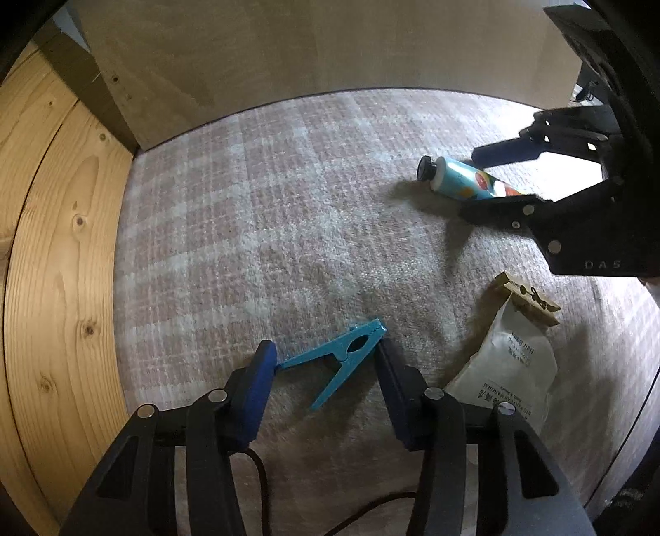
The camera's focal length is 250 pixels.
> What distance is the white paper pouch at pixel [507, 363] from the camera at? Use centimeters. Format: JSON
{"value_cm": 11.0}
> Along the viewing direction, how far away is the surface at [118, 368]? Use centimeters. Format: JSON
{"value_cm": 12.1}
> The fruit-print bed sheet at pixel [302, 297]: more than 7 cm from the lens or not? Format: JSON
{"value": null}
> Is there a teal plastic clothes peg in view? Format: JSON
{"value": true}
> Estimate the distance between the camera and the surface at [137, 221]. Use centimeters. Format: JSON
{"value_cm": 14.8}
